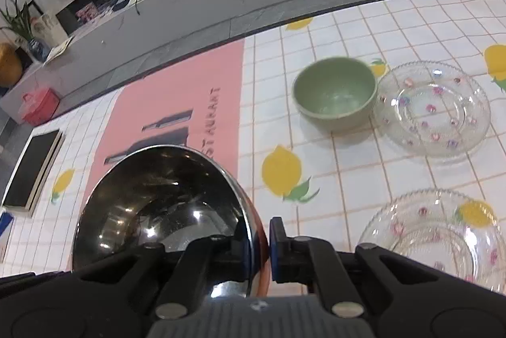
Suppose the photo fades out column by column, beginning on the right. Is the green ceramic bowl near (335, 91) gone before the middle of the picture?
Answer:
yes
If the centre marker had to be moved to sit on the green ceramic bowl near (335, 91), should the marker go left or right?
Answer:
right
